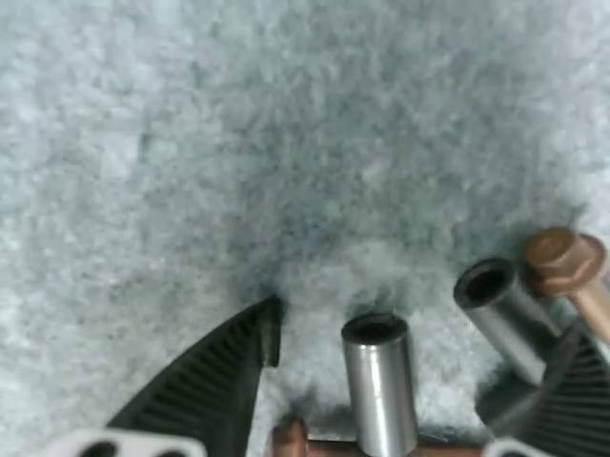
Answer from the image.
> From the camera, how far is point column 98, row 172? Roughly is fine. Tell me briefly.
0.10 m, roughly.
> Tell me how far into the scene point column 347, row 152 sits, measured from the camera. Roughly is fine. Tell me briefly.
Depth: 0.10 m.
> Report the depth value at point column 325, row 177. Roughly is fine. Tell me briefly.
Point column 325, row 177 sits about 0.10 m away.
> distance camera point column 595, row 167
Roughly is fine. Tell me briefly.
Looks like 0.10 m.
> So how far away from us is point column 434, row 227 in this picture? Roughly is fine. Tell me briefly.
Approximately 0.11 m.
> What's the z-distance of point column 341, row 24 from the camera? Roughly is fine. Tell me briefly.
I'd estimate 0.09 m.
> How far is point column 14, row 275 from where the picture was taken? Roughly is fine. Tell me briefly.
I'd estimate 0.10 m.
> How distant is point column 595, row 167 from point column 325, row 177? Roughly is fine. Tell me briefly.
0.06 m
